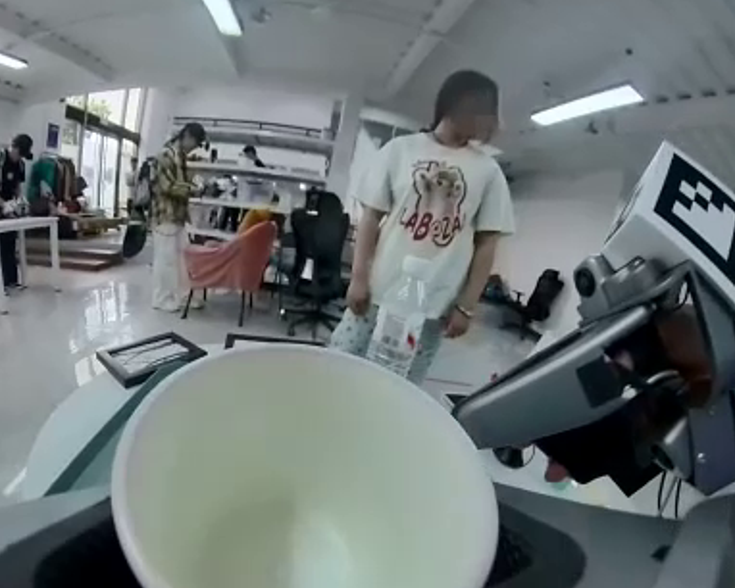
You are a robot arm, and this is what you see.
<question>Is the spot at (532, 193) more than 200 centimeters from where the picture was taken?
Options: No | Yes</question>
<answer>Yes</answer>
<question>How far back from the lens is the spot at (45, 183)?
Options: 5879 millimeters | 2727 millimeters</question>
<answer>2727 millimeters</answer>
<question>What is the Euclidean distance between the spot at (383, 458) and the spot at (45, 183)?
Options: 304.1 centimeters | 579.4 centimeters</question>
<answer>579.4 centimeters</answer>
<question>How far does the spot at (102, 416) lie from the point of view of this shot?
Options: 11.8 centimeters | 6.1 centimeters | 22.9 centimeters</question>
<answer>22.9 centimeters</answer>
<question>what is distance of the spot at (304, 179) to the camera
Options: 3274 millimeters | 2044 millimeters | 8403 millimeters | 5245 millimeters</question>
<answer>3274 millimeters</answer>
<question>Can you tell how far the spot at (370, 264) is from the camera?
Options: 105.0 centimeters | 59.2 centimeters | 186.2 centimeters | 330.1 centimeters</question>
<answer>105.0 centimeters</answer>
